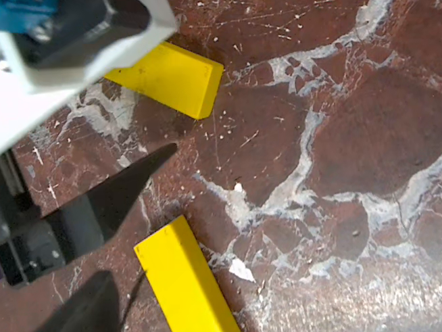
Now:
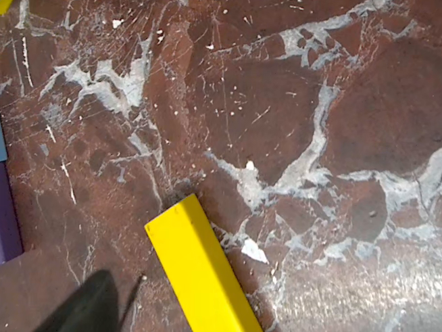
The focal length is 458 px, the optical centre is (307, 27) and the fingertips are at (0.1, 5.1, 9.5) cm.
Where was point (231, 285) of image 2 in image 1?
[218, 303]
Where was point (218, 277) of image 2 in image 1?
[206, 295]
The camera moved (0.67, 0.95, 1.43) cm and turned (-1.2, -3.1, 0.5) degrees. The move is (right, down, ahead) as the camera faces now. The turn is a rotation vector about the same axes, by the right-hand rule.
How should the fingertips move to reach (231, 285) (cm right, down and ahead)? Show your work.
Same point in image 1: (218, 303)
Lens distortion: small
With the camera's turn undone = (218, 303) rotated by (1.2, 3.1, -0.5) degrees = (247, 288)
Shift in x = 247 - 231 = 16 px
Pixels from centre = 247 - 307 = -60 px
Depth = (focal length × move right - pixels from centre × move ahead) / shift = (458 × 0.67 - (-60) × 1.43) / 16 = (306.86 - (-85.8)) / 16 = 392.66 / 16 = 24.5 cm
Right of the camera ≈ -4.1 cm
Down from the camera ≈ 12.8 cm
Offset = (right, down, depth) - fingertips = (-4.1, 12.8, 24.5) - (0.1, 5.1, 9.5) = (-4.2, 7.7, 15.0) cm
Would the fingertips close on that exact spot? no
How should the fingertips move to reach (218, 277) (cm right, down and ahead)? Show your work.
Same point in image 1: (206, 295)
Lens distortion: small
With the camera's turn undone = (206, 295) rotated by (1.2, 3.1, -0.5) degrees = (235, 280)
Shift in x = 235 - 218 = 17 px
Pixels from centre = 235 - 307 = -72 px
Depth = (focal length × move right - pixels from centre × move ahead) / shift = (458 × 0.67 - (-72) × 1.43) / 17 = (306.86 - (-102.96)) / 17 = 409.82 / 17 = 24.1 cm
Right of the camera ≈ -4.7 cm
Down from the camera ≈ 12.3 cm
Offset = (right, down, depth) - fingertips = (-4.7, 12.3, 24.1) - (0.1, 5.1, 9.5) = (-4.8, 7.2, 14.6) cm
Would the fingertips close on that exact spot? no
